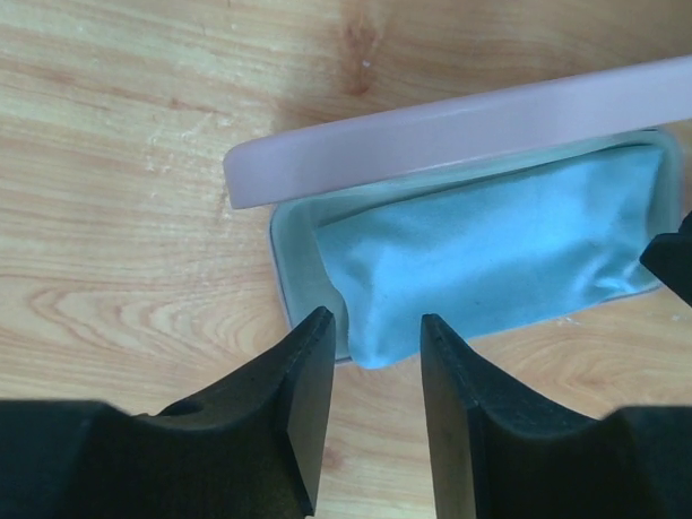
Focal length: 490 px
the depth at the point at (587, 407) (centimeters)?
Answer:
About 22.3 centimeters
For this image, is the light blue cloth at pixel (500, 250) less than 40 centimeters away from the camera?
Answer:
Yes
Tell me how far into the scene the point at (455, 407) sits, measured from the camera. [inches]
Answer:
About 3.2 inches
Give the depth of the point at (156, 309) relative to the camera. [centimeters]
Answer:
About 19.4 centimeters
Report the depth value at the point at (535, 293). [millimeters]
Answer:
About 194 millimeters
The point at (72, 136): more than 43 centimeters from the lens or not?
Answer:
No
